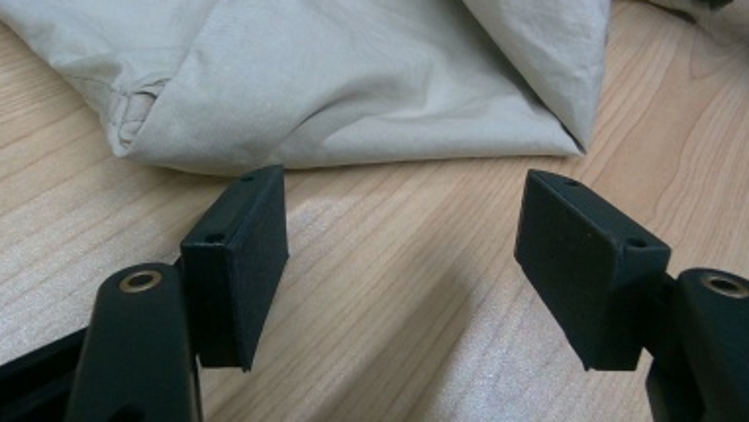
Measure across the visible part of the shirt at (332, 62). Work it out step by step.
Actual size ~ 16.0 cm
Endpoints: (46, 62), (602, 62)
Size in the image = 602 - 46 = 556 px
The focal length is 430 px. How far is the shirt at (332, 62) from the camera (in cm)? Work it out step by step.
Distance = focal length * actual size / size in the image = 430 * 16.0 / 556 = 12.4 cm
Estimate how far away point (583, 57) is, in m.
0.14
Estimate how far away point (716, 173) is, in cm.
16.5
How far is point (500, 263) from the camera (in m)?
0.12
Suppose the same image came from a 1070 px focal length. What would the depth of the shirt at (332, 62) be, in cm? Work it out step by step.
Distance = focal length * actual size / size in the image = 1070 * 16.0 / 556 = 30.8 cm
